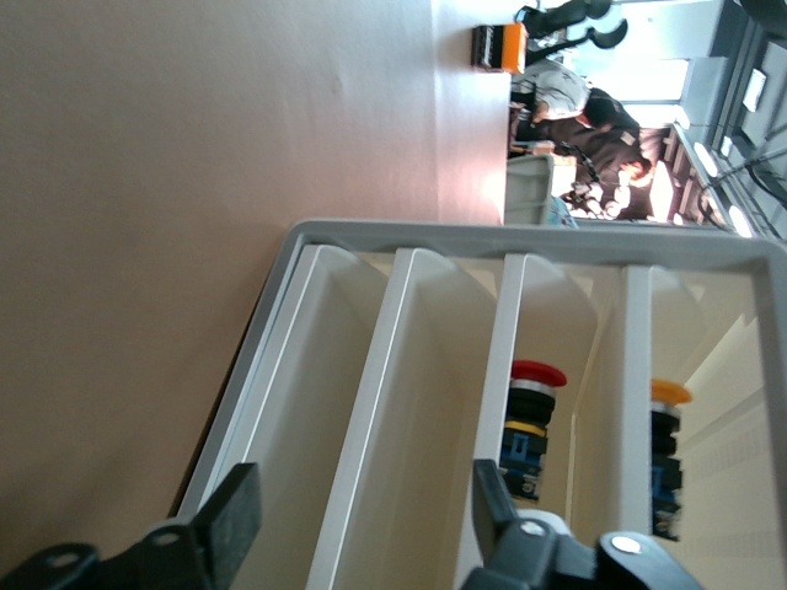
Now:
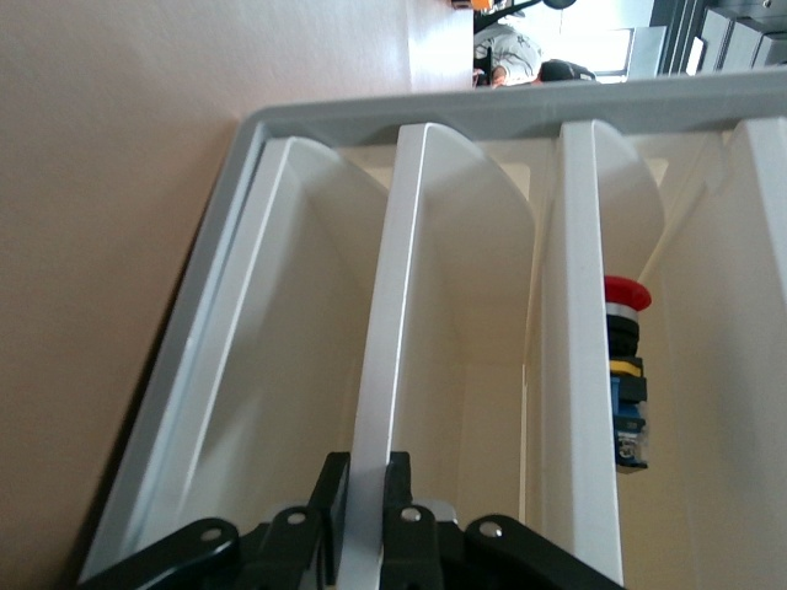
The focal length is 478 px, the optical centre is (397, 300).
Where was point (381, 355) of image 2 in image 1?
[364, 411]
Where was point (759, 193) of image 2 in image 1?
[628, 320]
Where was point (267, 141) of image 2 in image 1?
[305, 246]
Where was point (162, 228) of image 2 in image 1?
[233, 312]
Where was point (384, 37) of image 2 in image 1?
[412, 124]
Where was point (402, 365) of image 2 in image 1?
[378, 418]
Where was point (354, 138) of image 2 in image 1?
[366, 248]
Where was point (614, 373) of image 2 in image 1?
[528, 432]
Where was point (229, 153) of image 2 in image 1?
[279, 254]
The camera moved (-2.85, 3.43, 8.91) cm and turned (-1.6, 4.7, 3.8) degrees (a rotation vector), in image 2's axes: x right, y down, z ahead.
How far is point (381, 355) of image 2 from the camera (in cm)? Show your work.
Match in image 1: (364, 411)
Lens distortion: small
With the camera's turn undone = (364, 411) rotated by (1.6, -4.7, -3.8) degrees = (332, 401)
Parallax in x = 332 - 381 = -49 px
Pixels from centre = 332 - 397 = -65 px
Depth = (focal length * move right - pixels from centre * move ahead) / parallax = (478 * (-2.85) - (-65) * 8.91) / (-49) = (-1362.3 - (-579.15)) / (-49) = -783.15 / (-49) = 16.0 cm
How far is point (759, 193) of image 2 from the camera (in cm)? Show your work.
Match in image 1: (628, 320)
Lens distortion: small
With the camera's turn undone = (628, 320) rotated by (1.6, -4.7, -3.8) degrees = (582, 293)
Parallax in x = 582 - 759 = -177 px
Pixels from centre = 582 - 397 = 185 px
Depth = (focal length * move right - pixels from centre * move ahead) / parallax = (478 * (-2.85) - 185 * 8.91) / (-177) = (-1362.3 - 1648.35) / (-177) = -3010.65 / (-177) = 17.0 cm
